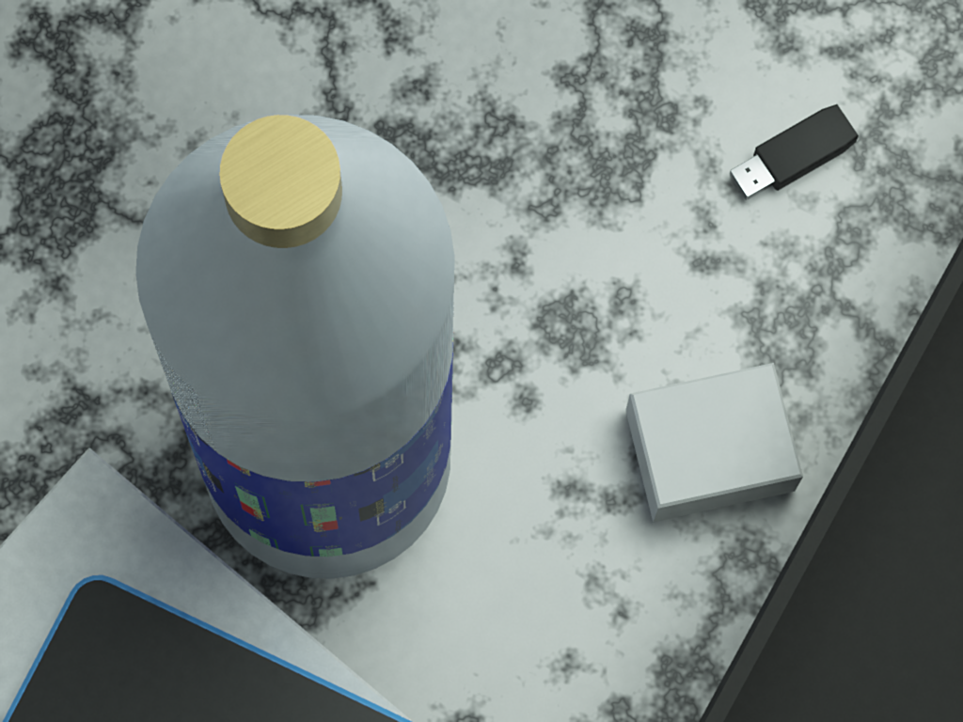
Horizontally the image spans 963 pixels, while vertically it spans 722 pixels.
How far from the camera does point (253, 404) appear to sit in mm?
758

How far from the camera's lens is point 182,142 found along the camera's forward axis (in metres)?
1.026

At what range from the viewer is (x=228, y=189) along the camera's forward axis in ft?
2.278

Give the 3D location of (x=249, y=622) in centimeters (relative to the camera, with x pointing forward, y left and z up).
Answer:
(91.6, 7.6, -8.6)

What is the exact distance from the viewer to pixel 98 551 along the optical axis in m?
0.921

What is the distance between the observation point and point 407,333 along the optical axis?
0.756 meters

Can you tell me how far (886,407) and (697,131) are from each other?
0.187 m

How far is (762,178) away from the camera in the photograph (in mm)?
1019

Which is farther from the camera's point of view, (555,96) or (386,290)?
(555,96)

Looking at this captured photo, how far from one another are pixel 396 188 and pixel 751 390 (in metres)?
0.260

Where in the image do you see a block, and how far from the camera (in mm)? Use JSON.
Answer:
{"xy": [713, 442], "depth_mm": 973}

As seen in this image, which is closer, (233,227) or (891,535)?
(233,227)

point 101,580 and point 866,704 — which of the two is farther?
point 866,704

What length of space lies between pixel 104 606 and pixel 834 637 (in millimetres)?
256

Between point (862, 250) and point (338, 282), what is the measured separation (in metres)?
0.341

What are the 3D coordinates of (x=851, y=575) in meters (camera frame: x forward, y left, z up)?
(0.985, -0.130, -0.076)

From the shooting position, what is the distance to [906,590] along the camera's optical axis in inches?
38.72

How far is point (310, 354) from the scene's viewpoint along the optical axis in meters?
0.742
